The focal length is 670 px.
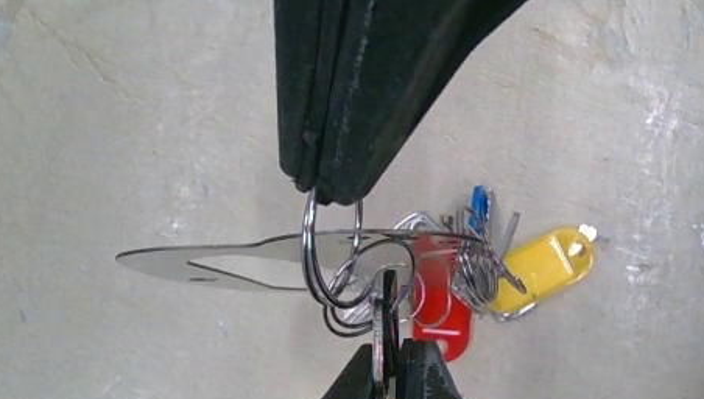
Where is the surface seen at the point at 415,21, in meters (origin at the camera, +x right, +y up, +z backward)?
(0.006, 0.017, -0.065)

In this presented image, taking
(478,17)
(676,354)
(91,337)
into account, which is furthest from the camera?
(91,337)

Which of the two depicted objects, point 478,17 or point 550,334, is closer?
point 478,17

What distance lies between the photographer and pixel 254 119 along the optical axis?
277mm

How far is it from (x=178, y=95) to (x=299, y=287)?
0.091 m

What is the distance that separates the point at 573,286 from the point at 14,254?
21.9 centimetres

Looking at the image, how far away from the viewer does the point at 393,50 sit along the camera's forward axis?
0.069 meters

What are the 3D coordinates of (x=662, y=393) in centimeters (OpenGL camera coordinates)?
(12.2, -7.6, -24.6)

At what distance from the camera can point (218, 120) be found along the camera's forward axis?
279 mm

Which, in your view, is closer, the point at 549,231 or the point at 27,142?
the point at 549,231

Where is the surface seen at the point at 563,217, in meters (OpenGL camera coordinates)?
(0.085, -0.007, -0.260)

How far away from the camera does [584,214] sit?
0.260 metres

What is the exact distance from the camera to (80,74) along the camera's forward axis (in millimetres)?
286

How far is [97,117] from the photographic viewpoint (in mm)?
283

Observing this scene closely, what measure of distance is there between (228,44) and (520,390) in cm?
18.1

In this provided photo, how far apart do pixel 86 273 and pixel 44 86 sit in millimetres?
78

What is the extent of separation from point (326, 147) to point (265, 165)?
0.191 meters

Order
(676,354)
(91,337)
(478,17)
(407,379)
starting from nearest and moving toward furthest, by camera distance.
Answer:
(478,17) < (407,379) < (676,354) < (91,337)

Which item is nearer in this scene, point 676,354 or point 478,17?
point 478,17

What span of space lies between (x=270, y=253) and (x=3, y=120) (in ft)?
0.390

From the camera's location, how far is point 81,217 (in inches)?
10.88

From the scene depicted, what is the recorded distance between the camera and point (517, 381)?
25.1 cm

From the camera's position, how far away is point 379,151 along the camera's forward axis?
0.087 metres
